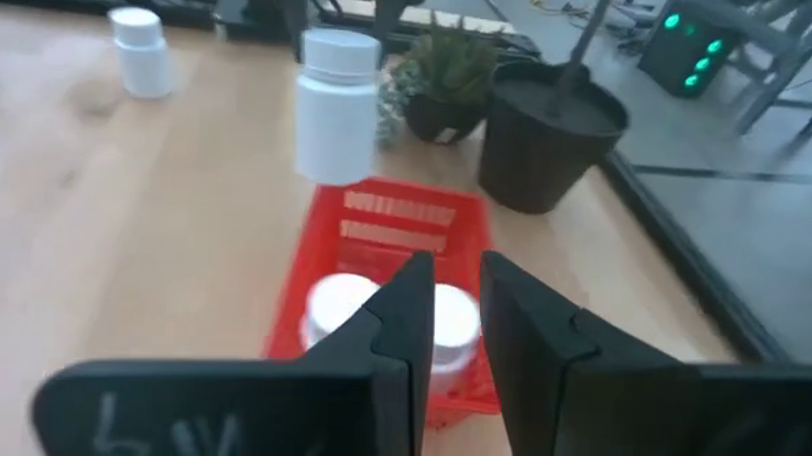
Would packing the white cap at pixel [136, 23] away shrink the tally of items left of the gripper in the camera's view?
yes
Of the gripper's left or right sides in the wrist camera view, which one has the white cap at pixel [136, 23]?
left
